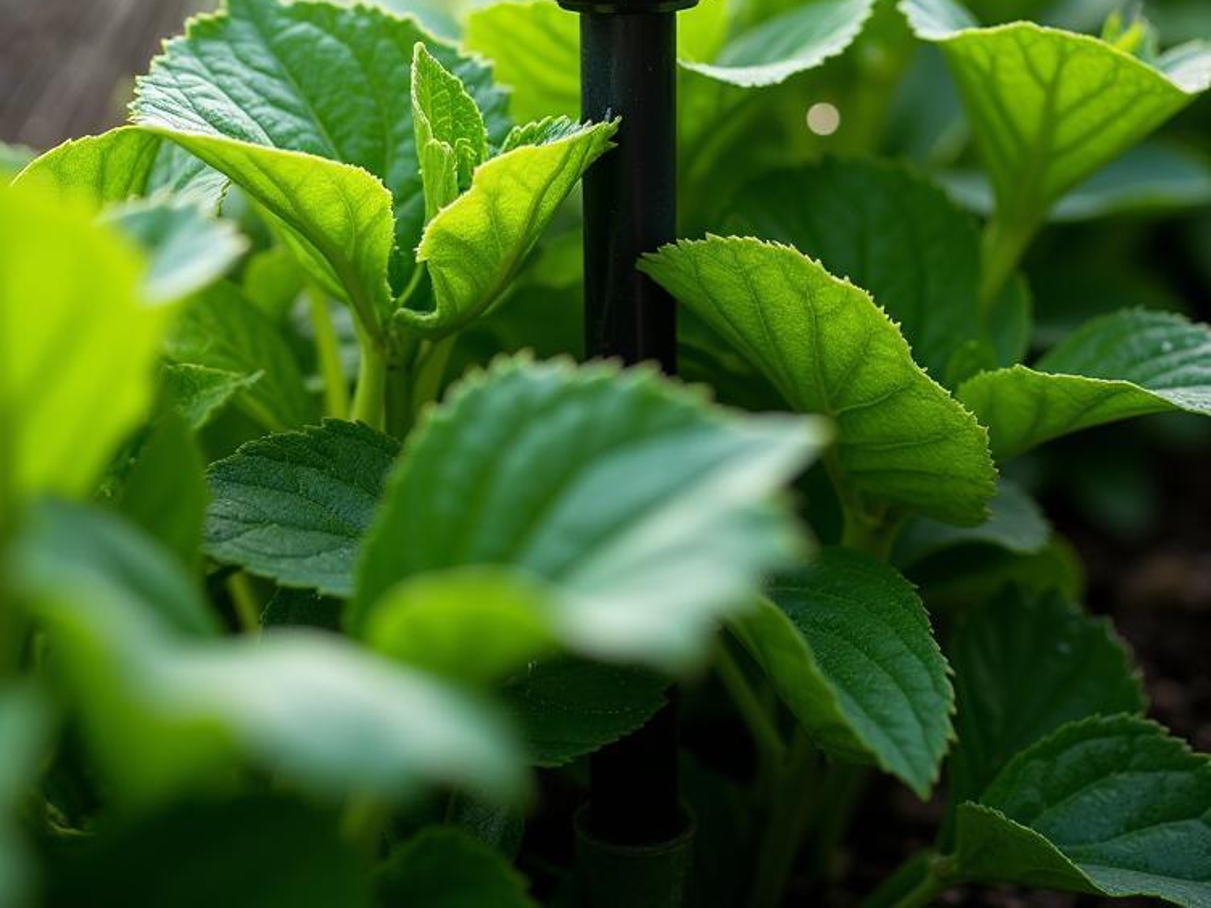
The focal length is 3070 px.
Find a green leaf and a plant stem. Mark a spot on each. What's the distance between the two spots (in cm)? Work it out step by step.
Green leaf: at (235, 683), depth ≈ 48.0 cm
Plant stem: at (327, 353), depth ≈ 71.6 cm
Offset in the image plane ≈ 3.2 cm
Depth offset = 71.6 − 48.0 = 23.6 cm
Straight-line distance = √(offset in the image plane² + depth offset²) = √(3.2² + 23.6²) = 23.8 cm
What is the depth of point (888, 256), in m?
0.743
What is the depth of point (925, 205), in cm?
74.6
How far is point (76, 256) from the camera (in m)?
0.522
